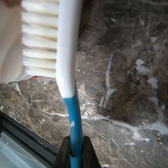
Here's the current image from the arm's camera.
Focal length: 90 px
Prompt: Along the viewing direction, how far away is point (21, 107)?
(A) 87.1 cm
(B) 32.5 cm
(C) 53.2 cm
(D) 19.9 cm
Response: (D)

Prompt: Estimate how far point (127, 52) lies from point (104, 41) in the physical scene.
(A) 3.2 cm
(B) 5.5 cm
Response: (A)

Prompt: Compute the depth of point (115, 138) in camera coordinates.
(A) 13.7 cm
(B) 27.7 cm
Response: (A)

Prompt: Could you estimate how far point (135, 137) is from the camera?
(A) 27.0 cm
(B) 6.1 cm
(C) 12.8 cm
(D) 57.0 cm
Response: (C)

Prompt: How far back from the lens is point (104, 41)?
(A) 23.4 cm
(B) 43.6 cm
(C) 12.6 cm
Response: (C)

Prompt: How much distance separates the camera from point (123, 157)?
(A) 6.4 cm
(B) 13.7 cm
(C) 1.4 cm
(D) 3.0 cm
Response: (B)

